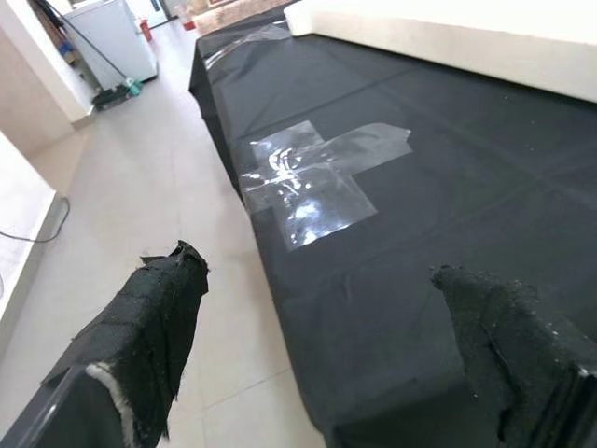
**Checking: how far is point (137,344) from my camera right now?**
approximately 6.4 centimeters

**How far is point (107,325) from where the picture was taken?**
approximately 6.5 centimeters

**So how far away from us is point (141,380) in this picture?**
approximately 6.5 centimeters

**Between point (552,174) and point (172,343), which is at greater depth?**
point (552,174)

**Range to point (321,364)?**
approximately 17.7 centimeters

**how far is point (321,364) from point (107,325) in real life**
approximately 12.8 centimeters

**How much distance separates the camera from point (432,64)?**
approximately 36.1 centimeters

